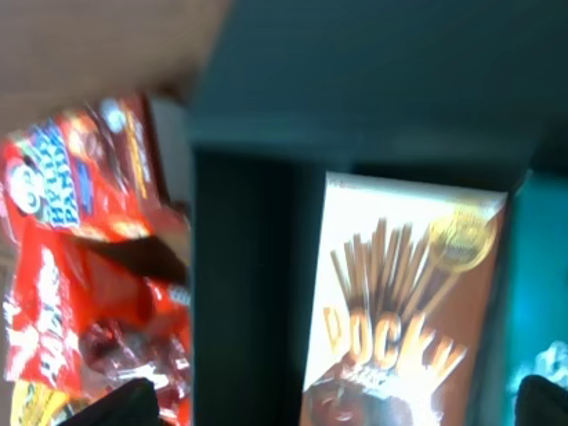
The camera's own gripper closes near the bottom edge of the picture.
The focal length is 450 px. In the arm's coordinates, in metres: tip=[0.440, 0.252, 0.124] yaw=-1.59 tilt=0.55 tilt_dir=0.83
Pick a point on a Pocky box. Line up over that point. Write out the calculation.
Pocky box: pixel (409, 233)
Spot straight below the gripper: (430, 315)
Gap right in the picture ≈ -0.010 m
Gap up in the picture ≈ 0.034 m
Picture right, in the arm's axes = (cos(yaw), sin(yaw)) = (cos(-1.59), sin(-1.59)) = (-0.019, -1.000)
Picture up, in the arm's axes = (-sin(yaw), cos(yaw)) = (1.000, -0.019)
Move = gap right × picture right + gap up × picture up = -0.010 × (-0.019, -1.000) + 0.034 × (1.000, -0.019) = (0.034, 0.009) m
New position = tip + move = (0.440, 0.252) + (0.034, 0.009) = (0.474, 0.261) m
Distance to move = √(0.034² + 0.009²) = 0.035 m
Lined up to begin with (within 0.02 m)? 0.035 ≥ 0.02, so no
